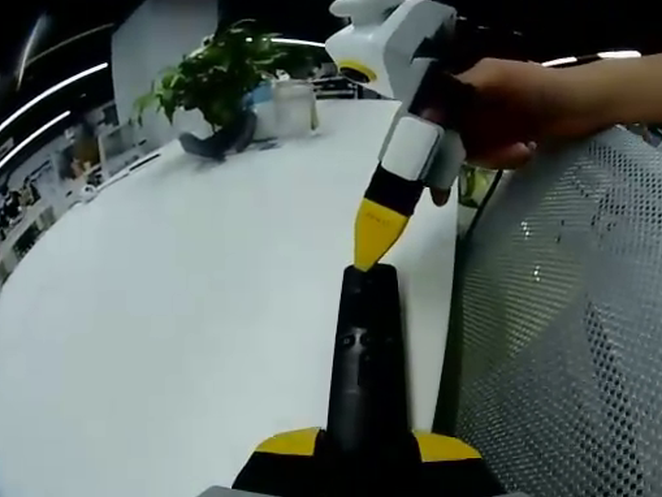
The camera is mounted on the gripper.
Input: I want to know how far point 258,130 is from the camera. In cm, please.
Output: 57.6
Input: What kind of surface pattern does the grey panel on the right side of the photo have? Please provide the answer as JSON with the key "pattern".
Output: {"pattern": "mesh with many small holes"}
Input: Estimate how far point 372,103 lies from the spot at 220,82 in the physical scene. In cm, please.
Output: 79.1
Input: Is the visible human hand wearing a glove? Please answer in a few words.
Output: No, it is bare.
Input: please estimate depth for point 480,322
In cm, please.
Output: 14.5
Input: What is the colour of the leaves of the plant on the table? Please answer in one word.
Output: Green
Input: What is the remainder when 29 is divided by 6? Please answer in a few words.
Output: The remainder is 5.
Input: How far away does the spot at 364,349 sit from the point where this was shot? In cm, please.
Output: 12.4
